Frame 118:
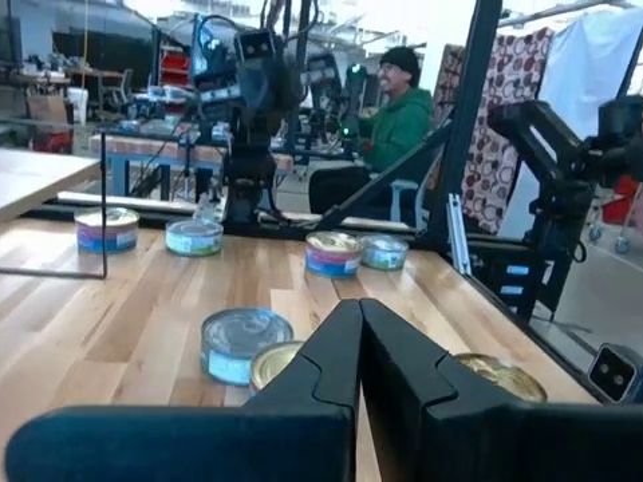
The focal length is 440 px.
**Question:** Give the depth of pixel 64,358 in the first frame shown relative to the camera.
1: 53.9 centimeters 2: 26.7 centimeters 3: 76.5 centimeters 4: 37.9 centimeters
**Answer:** 4

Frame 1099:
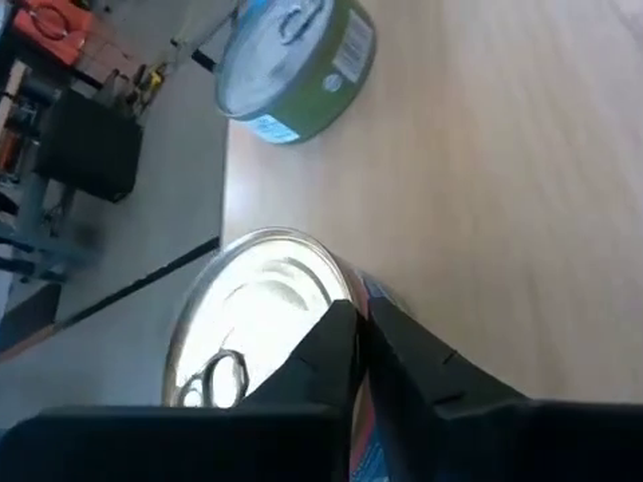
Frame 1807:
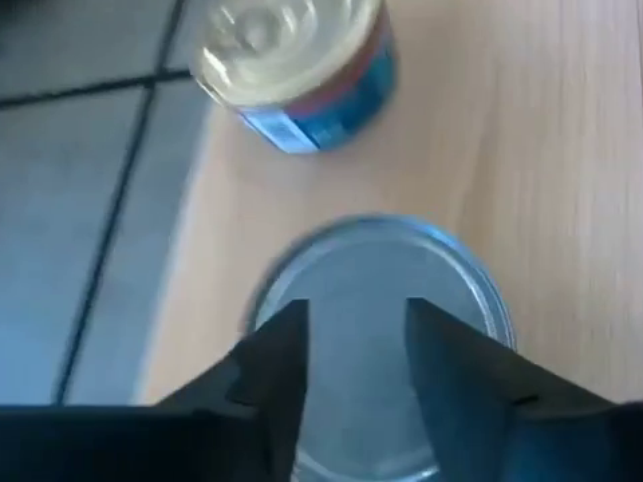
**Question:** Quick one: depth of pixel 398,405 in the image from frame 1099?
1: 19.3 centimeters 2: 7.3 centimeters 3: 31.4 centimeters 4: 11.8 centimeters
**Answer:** 2

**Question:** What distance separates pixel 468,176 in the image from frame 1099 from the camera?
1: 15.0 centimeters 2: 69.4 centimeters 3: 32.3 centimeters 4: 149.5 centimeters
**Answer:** 1

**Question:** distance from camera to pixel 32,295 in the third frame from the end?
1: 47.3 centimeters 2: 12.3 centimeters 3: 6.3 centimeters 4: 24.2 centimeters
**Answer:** 1

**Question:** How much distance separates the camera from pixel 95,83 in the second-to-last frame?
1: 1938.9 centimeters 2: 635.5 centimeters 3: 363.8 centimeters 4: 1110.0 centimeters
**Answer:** 3

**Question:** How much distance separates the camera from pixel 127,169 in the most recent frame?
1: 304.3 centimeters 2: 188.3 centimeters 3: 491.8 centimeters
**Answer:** 2

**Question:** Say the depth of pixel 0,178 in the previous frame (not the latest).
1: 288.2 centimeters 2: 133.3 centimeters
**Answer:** 1

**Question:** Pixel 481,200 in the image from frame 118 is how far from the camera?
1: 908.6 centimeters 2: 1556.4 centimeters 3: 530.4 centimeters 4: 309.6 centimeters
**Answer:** 4

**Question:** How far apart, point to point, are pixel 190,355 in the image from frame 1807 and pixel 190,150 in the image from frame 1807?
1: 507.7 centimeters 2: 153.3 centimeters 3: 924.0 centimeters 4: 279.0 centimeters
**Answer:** 2

